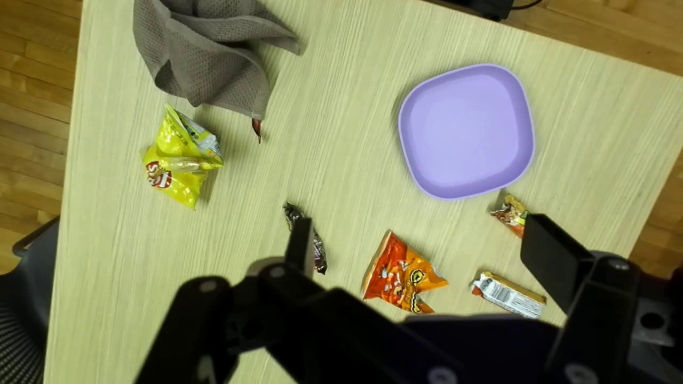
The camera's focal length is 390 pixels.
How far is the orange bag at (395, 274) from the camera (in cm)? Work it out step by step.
Real size ≈ 9.9 cm
Opposite edges: (371, 261), (427, 291)
Size in pixels = √((427 − 371)² + (291 − 261)²) = 64 px
Depth = focal length × real size ÷ size in pixels = 390 × 9.9 ÷ 64 = 60.3 cm
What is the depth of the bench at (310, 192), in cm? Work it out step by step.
Real size ≈ 94.6 cm
Opposite edges: (64, 192), (660, 192)
Size in pixels = 660 − 64 = 596 px
Depth = focal length × real size ÷ size in pixels = 390 × 94.6 ÷ 596 = 61.9 cm
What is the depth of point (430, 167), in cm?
60.0
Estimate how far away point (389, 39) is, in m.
0.56
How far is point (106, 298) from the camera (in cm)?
69.0
